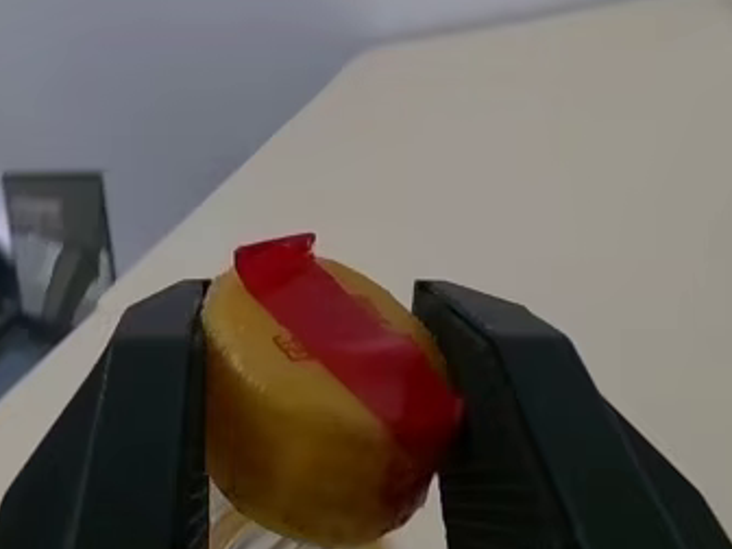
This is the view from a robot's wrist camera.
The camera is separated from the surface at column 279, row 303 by 87 mm.
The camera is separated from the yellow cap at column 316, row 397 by 78 mm.
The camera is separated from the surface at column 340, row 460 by 77 mm.
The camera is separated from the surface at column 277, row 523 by 81 mm.
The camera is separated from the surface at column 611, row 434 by 71 mm.
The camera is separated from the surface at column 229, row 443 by 81 mm.
